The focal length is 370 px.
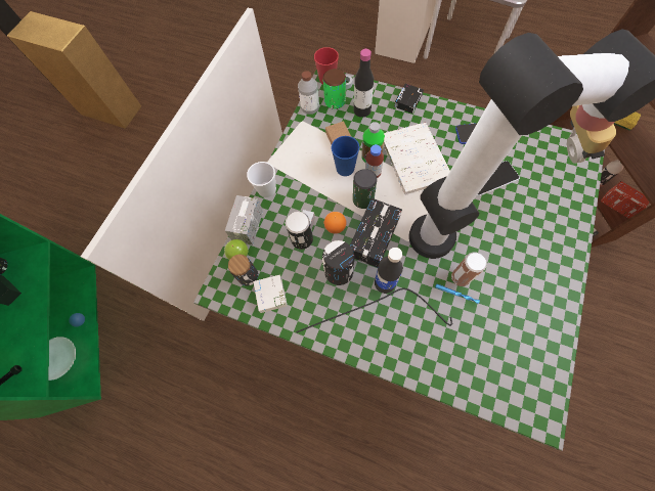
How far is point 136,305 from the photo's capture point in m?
1.739

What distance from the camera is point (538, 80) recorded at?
0.511m

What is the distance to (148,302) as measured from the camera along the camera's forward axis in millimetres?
1742

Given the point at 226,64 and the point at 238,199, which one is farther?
the point at 226,64

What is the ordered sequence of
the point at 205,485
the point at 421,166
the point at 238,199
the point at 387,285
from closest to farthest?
the point at 387,285
the point at 238,199
the point at 421,166
the point at 205,485

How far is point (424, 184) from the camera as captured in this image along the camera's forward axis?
1121 millimetres

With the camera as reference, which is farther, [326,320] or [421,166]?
[421,166]

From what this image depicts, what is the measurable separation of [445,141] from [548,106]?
27.21 inches

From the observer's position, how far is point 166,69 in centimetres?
231.4

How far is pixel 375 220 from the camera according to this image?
1.040m

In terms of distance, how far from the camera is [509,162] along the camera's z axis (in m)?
1.164

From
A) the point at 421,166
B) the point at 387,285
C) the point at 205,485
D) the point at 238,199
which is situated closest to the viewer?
the point at 387,285

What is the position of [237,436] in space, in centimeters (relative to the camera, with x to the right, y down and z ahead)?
(-36.7, 78.2, 150.9)

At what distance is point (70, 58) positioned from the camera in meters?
1.707

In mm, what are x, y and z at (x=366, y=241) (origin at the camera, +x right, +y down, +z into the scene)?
(109, -10, 1017)

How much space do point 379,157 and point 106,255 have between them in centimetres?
80.0

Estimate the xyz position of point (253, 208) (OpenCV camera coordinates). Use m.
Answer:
(-0.212, -0.107, 1.053)

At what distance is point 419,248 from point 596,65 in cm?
57.1

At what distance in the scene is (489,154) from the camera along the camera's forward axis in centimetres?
65.9

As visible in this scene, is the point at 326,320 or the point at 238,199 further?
the point at 238,199

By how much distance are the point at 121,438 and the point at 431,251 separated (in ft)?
4.837

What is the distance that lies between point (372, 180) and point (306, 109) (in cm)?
41.7

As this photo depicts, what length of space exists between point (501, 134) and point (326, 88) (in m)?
0.732
